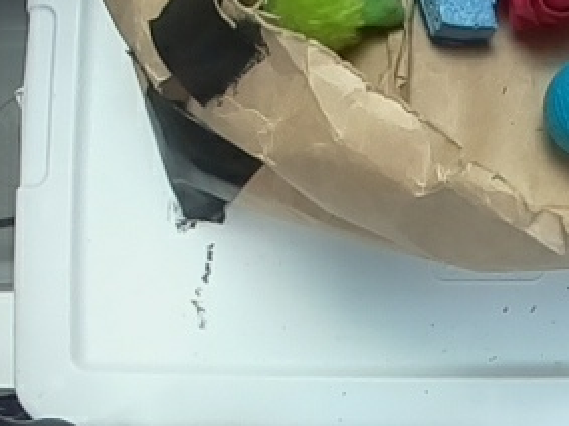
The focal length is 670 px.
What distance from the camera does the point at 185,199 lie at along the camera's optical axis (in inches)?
11.16

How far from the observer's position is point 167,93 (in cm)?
19.0

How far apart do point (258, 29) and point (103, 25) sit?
174mm

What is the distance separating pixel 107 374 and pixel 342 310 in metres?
0.10

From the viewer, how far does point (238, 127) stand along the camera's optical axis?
187 millimetres

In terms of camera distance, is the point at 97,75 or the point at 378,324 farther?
the point at 97,75

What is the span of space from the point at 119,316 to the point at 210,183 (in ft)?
0.28

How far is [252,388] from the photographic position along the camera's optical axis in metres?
0.28

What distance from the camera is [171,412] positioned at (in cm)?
28.5

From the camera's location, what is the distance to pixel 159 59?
0.18m

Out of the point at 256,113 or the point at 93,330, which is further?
the point at 93,330

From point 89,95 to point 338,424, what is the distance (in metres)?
0.18

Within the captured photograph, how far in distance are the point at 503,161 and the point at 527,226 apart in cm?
14.2

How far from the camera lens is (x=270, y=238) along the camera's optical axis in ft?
0.95

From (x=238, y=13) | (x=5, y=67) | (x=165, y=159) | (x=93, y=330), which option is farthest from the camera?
(x=5, y=67)

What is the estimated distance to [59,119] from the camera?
312 mm

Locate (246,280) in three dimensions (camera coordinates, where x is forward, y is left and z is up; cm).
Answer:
(28.9, 1.7, -2.9)

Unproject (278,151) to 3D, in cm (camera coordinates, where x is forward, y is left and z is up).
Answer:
(18.2, 0.2, 1.6)

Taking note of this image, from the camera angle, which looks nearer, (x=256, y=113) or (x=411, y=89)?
(x=256, y=113)

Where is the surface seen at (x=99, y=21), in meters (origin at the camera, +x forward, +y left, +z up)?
(0.320, 0.083, 0.086)

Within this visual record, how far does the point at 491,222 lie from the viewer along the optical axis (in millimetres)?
151

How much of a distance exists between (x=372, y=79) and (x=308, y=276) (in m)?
0.09

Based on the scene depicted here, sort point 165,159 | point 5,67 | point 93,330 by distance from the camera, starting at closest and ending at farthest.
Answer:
point 165,159 < point 93,330 < point 5,67
